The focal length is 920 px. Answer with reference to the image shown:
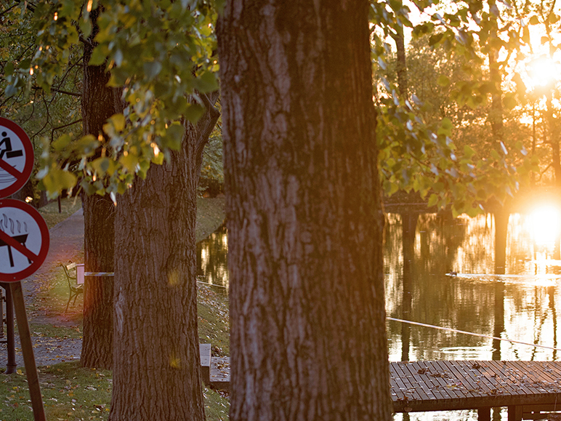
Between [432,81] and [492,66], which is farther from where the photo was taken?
[432,81]

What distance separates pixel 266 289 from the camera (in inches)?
175

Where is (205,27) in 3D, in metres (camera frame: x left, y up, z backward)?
(0.48, 1.16, -5.92)

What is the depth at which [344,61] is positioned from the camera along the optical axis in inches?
177

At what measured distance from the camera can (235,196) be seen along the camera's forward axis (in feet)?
14.7

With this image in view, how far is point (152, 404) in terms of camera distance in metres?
8.33

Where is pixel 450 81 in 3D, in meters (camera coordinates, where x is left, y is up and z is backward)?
(-1.23, 0.93, -6.64)

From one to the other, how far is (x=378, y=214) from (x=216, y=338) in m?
12.9

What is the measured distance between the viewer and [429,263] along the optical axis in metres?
30.3

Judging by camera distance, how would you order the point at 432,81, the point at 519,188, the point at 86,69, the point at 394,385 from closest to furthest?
the point at 519,188, the point at 86,69, the point at 394,385, the point at 432,81

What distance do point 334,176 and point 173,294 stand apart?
430cm

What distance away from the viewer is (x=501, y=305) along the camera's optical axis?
71.9 ft

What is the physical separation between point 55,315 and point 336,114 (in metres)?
14.0

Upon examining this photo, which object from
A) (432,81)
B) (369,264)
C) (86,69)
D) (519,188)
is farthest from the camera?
(432,81)

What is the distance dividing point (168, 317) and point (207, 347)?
494 cm

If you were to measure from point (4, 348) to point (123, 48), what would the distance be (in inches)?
415

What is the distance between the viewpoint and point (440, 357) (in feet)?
55.1

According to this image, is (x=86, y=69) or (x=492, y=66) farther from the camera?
(x=86, y=69)

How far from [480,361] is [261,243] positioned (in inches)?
404

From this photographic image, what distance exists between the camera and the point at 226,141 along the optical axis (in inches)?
179

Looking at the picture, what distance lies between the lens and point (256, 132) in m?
4.42

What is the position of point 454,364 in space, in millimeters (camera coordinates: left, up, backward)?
(-2663, -2356, -13863)

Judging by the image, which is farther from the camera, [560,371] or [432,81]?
[432,81]
